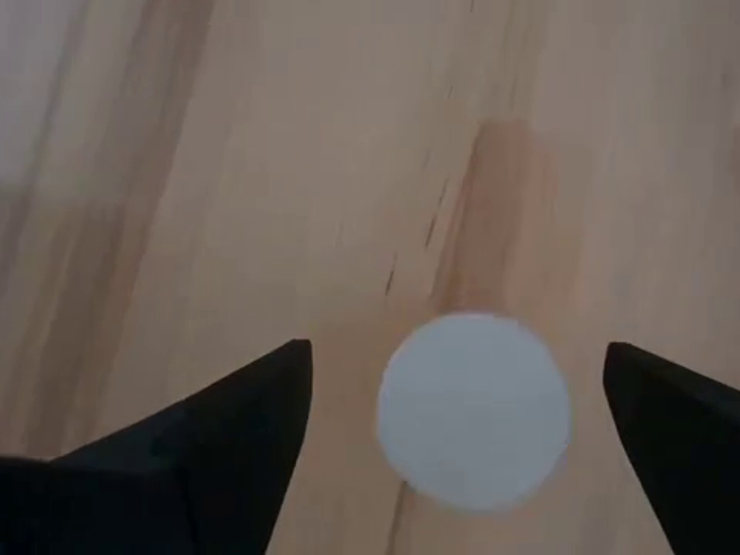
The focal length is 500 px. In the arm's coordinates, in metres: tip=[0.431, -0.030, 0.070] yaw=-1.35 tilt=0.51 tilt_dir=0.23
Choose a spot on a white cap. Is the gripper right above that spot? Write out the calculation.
White cap: pixel (475, 409)
Spot straight below the gripper: (468, 369)
Error right in the image ≈ 0.000 m
Error up in the image ≈ -0.007 m
Image right, in the arm's axes = (cos(yaw), sin(yaw)) = (cos(-1.35), sin(-1.35)) = (0.219, -0.976)
Image up, in the arm's axes = (-sin(yaw), cos(yaw)) = (0.976, 0.219)
Move = error right × image right + error up × image up = 0.000 × (0.219, -0.976) + (-0.007) × (0.976, 0.219) = (-0.007, -0.002) m
Goal = tip + move = (0.431, -0.030) + (-0.007, -0.002) = (0.424, -0.032) m
Distance to move = √((-0.007)² + (-0.002)²) = 0.007 m
Lined up (within 0.02 m)? 0.007 < 0.02, so yes
